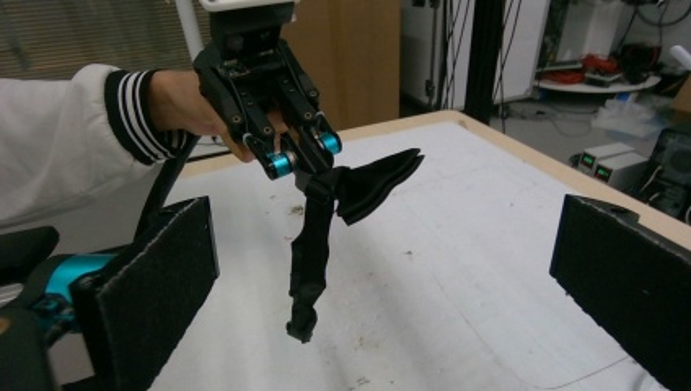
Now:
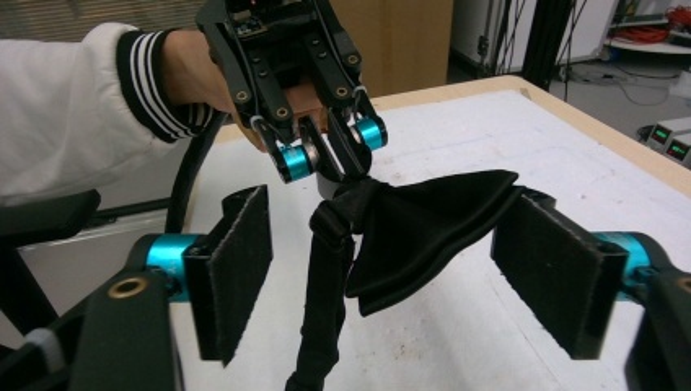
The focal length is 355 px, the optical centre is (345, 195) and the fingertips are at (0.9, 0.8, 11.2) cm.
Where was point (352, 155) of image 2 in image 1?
[320, 157]
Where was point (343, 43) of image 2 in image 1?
[305, 82]
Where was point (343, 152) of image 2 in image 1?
[313, 156]
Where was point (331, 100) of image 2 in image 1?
[300, 121]
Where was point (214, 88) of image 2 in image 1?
[198, 116]
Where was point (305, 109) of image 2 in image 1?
[281, 128]
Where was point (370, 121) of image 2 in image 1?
[329, 135]
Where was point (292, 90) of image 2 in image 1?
[268, 115]
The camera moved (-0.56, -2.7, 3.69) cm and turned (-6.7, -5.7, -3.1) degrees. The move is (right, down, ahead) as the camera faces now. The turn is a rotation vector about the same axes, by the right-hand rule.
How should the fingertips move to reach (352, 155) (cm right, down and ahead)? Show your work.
In image 1: (320, 157)
Lens distortion: small
With the camera's turn undone = (320, 157) rotated by (6.7, 5.7, 3.1) degrees = (359, 114)
Shift in y = 114 - 155 = -41 px
Pixels from centre = 114 - 195 = -81 px
Depth = (focal length · move down - pixels from centre · move ahead) / shift = (355 · (-2.7) - (-81) · 3.69) / (-41) = (-958.5 - (-298.89)) / (-41) = -659.61 / (-41) = 16.1 cm
Right of the camera = (x - centre x) · depth / focal length = (352 - 345) · 16.1 / 355 = 0.3 cm
Down from the camera = (y - centre y) · depth / focal length = (155 - 195) · 16.1 / 355 = -1.8 cm
Offset = (right, down, depth) - fingertips = (0.3, -1.8, 16.1) - (0.9, 0.8, 11.2) = (-0.6, -2.6, 4.9) cm
Between the fingers? no
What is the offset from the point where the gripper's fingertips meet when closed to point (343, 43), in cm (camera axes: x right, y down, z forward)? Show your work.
In image 1: (305, 82)
Lens distortion: small
With the camera's turn undone = (305, 82) rotated by (6.7, 5.7, 3.1) degrees = (347, 34)
Shift in y = 34 - 43 = -9 px, too small to triangulate
Estimated depth ≈ 18.3 cm
Right of the camera = (x - centre x) · depth / focal length = (343 - 345) · 18.3 / 355 = -0.1 cm
Down from the camera = (y - centre y) · depth / focal length = (43 - 195) · 18.3 / 355 = -7.8 cm
Offset = (right, down, depth) - fingertips = (-0.1, -7.8, 18.3) - (0.9, 0.8, 11.2) = (-1.0, -8.6, 7.1) cm
Between the fingers? no
